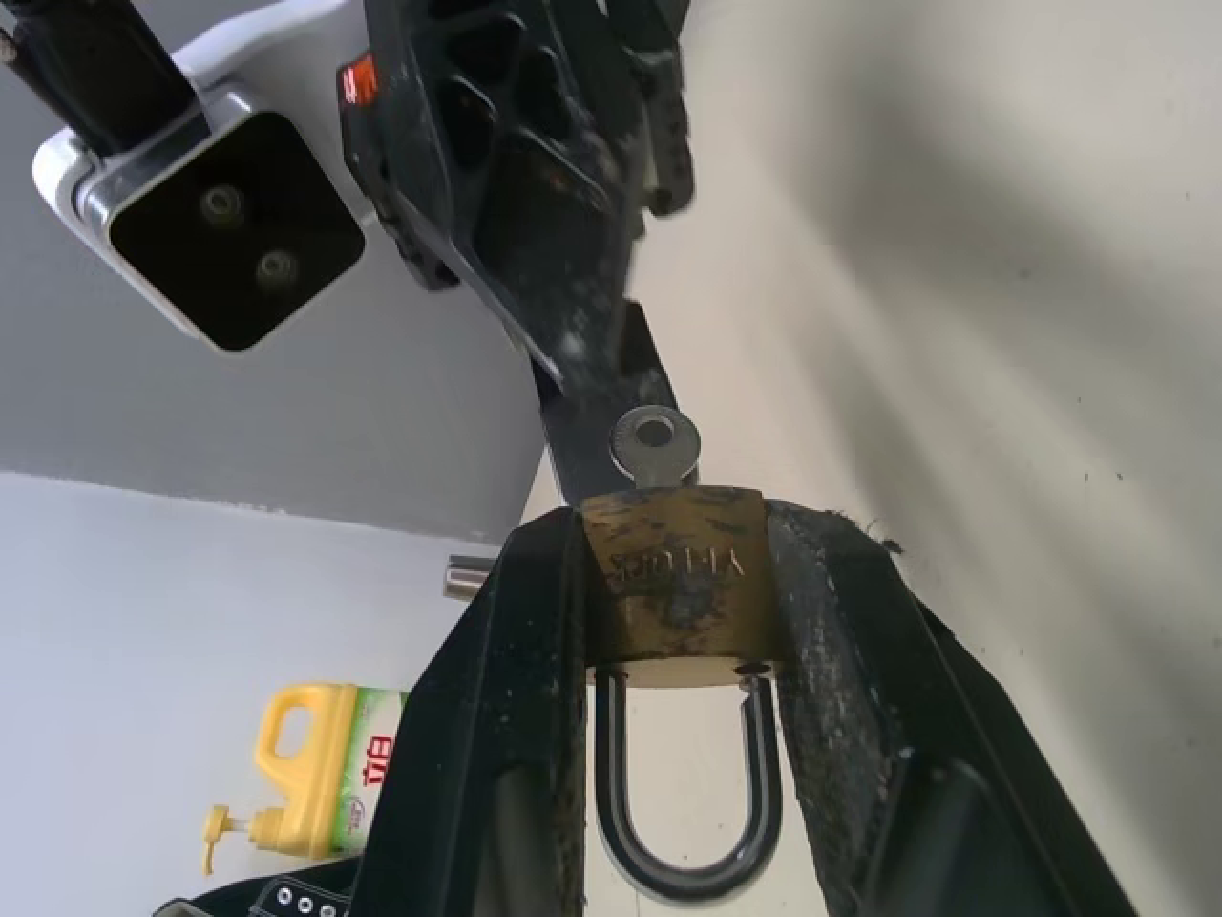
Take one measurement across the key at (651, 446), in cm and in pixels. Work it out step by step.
True size ≈ 1.2 cm
Edge pixels: (611, 446), (699, 446)
Size in pixels = 699 - 611 = 88 px
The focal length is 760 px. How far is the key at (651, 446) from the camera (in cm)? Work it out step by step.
Depth = focal length · true size / size in pixels = 760 · 1.2 / 88 = 10.4 cm
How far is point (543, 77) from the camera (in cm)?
9.7
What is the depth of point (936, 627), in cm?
7.0
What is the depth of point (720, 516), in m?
0.089
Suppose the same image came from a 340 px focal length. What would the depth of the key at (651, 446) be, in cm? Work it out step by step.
Depth = focal length · true size / size in pixels = 340 · 1.2 / 88 = 4.6 cm
